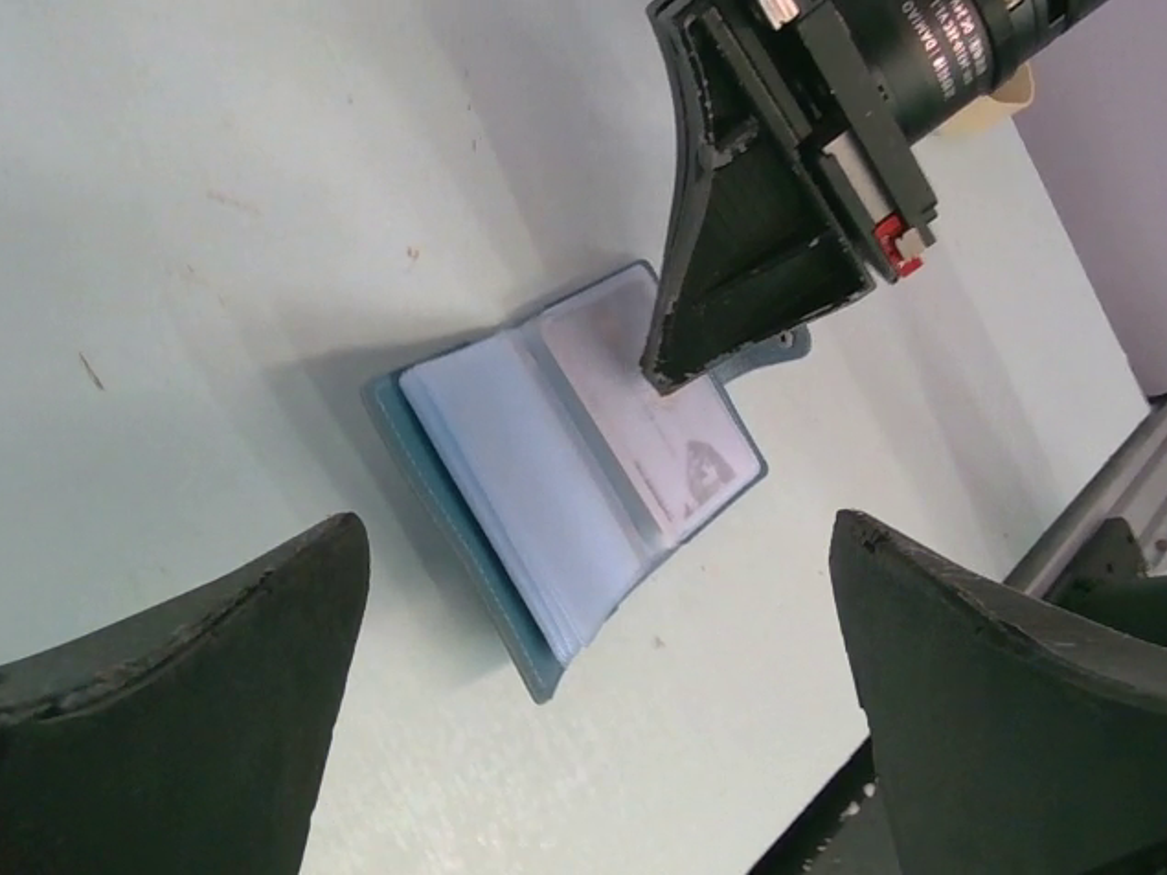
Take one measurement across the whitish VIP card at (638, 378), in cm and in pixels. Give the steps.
True span ≈ 9.5 cm
Edges: (587, 295), (720, 508)
Span in the image = √((720 − 587)² + (508 − 295)²) = 251 px
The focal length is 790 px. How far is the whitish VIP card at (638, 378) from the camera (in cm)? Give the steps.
Distance = focal length × true span / span in the image = 790 × 9.5 / 251 = 29.9 cm
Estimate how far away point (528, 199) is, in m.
0.306
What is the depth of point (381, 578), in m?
0.235
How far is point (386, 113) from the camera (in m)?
0.280
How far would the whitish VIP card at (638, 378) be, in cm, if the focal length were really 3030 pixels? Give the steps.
Distance = focal length × true span / span in the image = 3030 × 9.5 / 251 = 114.7 cm
